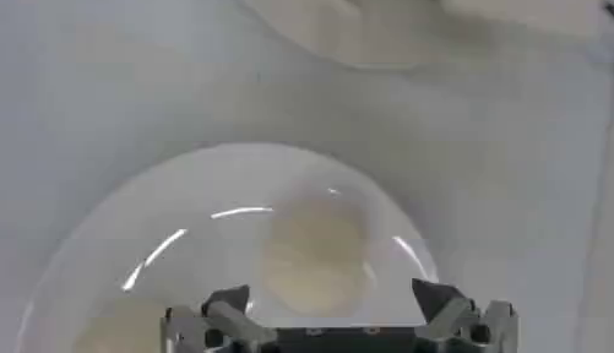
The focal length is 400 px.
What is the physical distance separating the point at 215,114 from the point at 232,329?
0.210 metres

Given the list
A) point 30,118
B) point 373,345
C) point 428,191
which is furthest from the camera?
point 428,191

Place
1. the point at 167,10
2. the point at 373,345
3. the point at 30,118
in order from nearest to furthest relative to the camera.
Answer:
the point at 373,345, the point at 30,118, the point at 167,10

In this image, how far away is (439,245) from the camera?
349mm

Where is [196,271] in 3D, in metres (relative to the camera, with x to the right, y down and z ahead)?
(-0.081, 0.070, 0.292)

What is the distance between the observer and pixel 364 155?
339mm

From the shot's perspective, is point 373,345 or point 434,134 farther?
point 434,134

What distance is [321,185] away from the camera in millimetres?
308

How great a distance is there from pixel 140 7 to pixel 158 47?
0.104 ft

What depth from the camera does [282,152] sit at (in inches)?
11.64

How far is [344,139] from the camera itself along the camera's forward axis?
13.21 inches

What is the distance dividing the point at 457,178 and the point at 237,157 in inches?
7.88

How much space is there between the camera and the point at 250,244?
0.303 m

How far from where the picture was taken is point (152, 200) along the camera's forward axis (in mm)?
278

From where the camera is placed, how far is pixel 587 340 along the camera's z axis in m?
0.382

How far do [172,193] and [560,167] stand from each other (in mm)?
366

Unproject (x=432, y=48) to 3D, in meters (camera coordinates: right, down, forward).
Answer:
(0.113, -0.116, 0.365)

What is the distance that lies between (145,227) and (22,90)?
0.125 meters

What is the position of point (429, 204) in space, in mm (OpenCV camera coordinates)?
(108, 25, 350)

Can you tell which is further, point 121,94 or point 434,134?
point 434,134

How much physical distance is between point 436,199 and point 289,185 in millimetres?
138

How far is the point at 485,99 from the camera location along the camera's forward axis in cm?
37.7
